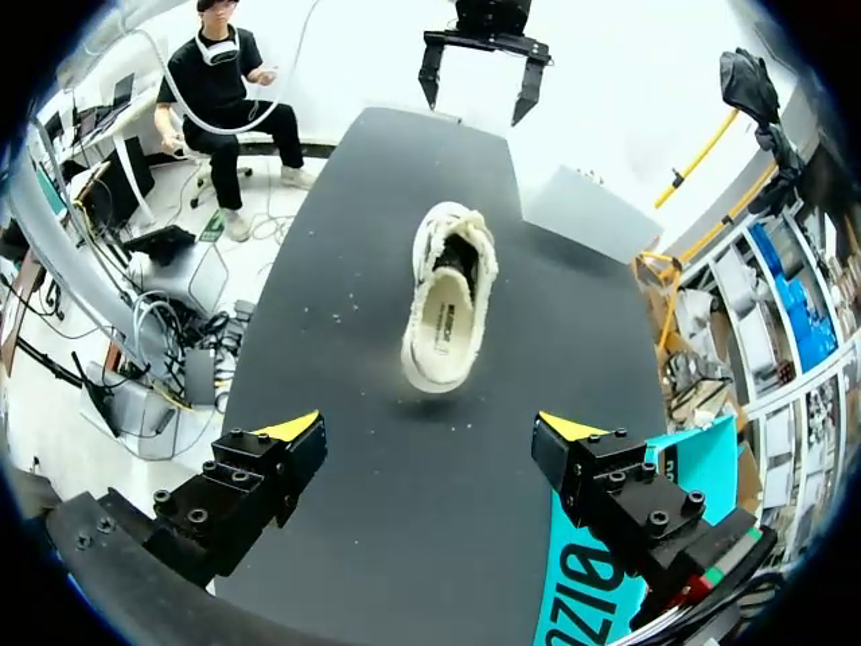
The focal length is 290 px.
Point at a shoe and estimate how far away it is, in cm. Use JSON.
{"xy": [455, 268], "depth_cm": 29.9}
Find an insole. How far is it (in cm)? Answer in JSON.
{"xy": [440, 343], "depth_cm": 30.4}
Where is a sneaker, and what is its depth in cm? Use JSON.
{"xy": [237, 229], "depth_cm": 108.0}
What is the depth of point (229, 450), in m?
0.060
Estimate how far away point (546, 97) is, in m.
1.076
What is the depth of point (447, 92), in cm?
112.9
